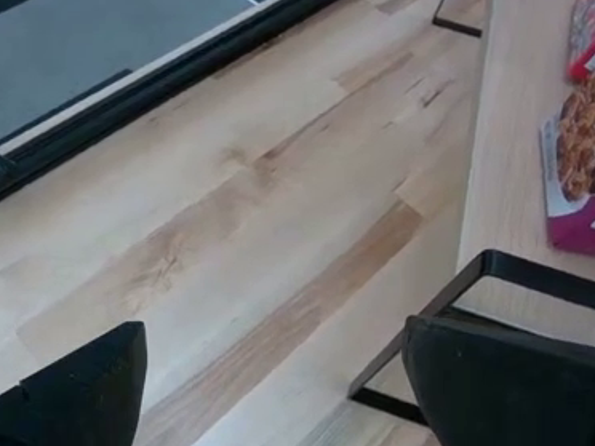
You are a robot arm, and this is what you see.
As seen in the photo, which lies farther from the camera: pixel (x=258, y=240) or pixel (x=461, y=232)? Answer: pixel (x=258, y=240)
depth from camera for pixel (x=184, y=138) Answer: 0.414 m
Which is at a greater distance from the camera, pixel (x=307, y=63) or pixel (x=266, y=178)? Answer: pixel (x=307, y=63)
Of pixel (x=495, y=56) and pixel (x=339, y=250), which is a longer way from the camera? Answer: pixel (x=339, y=250)
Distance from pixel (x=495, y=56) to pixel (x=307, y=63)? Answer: 0.216 m
